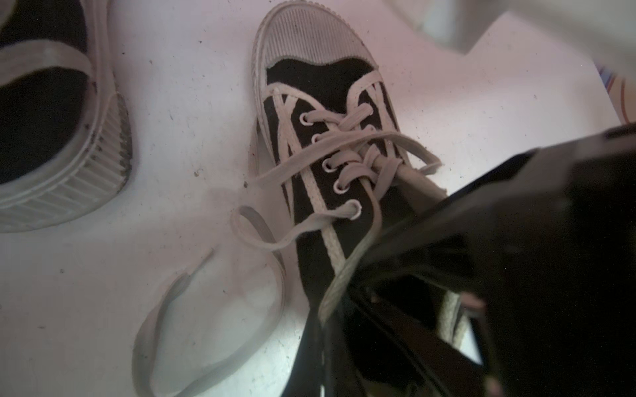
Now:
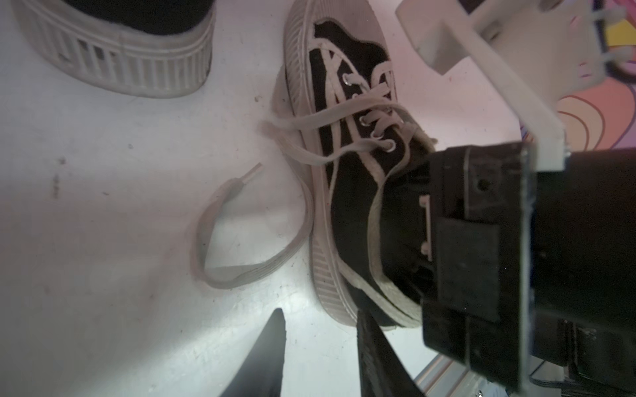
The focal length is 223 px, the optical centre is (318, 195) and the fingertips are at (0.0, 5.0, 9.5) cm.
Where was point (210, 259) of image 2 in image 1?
[159, 371]
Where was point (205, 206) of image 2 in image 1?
[148, 310]
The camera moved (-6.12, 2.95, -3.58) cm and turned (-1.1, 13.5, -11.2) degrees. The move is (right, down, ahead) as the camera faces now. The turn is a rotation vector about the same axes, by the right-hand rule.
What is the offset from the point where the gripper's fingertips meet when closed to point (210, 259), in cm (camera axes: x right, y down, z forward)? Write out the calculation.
Match in image 1: (159, 371)
Lens distortion: small
Corrected for the turn = (159, 371) rotated by (1.1, -13.5, 11.2) degrees = (22, 361)
Disparity in x = 22 − 210 = -188 px
Pixels from centre = 22 − 318 = -296 px
Depth = (focal length × move right − pixels from centre × move ahead) ÷ disparity = (223 × (-6.12) − (-296) × (-3.58)) ÷ (-188) = (-1364.76 − 1059.68) ÷ (-188) = -2424.44 ÷ (-188) = 12.9 cm
Right of the camera ≈ -6.2 cm
Down from the camera ≈ 3.5 cm
From the fingertips = (right, down, depth) − fingertips = (-6.2, 3.5, 12.9) − (0.0, 5.0, 9.5) = (-6.2, -1.5, 3.4) cm
If I closed now, would that point be between the fingertips? no
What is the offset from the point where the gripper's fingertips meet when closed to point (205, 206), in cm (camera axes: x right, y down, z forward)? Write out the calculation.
Match in image 1: (148, 310)
Lens distortion: small
Corrected for the turn = (148, 310) rotated by (1.1, -13.5, 11.2) degrees = (20, 285)
Disparity in x = 20 − 205 = -185 px
Pixels from centre = 20 − 318 = -298 px
Depth = (focal length × move right − pixels from centre × move ahead) ÷ disparity = (223 × (-6.12) − (-298) × (-3.58)) ÷ (-185) = (-1364.76 − 1066.84) ÷ (-185) = -2431.6 ÷ (-185) = 13.1 cm
Right of the camera = (x − centre x) × depth ÷ focal length = (205 − 318) × 13.1 ÷ 223 = -6.6 cm
Down from the camera = (y − centre y) × depth ÷ focal length = (206 − 195) × 13.1 ÷ 223 = 0.6 cm
From the fingertips = (right, down, depth) − fingertips = (-6.6, 0.6, 13.1) − (0.0, 5.0, 9.5) = (-6.6, -4.4, 3.6) cm
If I closed now, would that point be between the fingertips? no
